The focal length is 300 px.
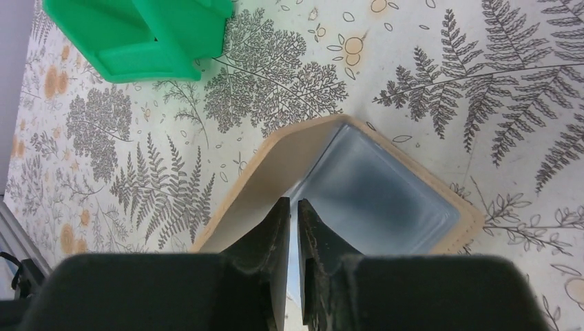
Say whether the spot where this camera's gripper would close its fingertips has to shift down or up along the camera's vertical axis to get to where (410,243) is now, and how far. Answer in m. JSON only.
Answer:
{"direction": "down", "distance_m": 0.019}

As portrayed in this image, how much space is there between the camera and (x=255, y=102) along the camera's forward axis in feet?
0.675

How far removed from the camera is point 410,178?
14.4 centimetres

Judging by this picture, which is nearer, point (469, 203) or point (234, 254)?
point (234, 254)

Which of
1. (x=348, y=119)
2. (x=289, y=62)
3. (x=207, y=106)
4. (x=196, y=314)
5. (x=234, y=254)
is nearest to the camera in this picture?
(x=196, y=314)

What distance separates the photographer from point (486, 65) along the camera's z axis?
0.436ft

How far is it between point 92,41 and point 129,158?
0.107 meters

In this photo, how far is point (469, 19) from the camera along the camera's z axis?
5.41 inches

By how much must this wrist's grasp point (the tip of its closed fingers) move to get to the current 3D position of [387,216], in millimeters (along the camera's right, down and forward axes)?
(48, 6, 2)

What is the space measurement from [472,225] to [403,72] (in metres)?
0.082

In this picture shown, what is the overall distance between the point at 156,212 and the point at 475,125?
249mm

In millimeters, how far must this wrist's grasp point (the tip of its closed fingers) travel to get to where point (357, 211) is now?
36

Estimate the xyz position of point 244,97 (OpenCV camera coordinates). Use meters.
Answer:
(-0.036, -0.051, 0.212)

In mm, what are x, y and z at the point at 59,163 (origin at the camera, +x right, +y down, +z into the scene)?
(-308, -8, 385)

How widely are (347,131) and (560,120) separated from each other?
0.292 feet

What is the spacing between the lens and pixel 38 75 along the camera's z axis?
43.6cm

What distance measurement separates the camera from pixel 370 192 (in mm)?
154

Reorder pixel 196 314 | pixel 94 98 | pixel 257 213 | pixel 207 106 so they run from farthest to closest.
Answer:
1. pixel 94 98
2. pixel 207 106
3. pixel 257 213
4. pixel 196 314

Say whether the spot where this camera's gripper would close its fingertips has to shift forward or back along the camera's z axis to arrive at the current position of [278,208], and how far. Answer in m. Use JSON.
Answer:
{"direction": "back", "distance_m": 0.025}

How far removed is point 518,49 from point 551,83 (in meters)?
0.020

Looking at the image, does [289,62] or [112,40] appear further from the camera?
[112,40]

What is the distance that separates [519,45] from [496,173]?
56mm

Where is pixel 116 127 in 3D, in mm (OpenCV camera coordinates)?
(-186, -43, 308)

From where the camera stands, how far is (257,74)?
0.206m

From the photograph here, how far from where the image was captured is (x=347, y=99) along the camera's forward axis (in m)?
0.169

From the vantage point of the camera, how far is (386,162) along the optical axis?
0.488 feet

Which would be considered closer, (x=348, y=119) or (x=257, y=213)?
(x=257, y=213)
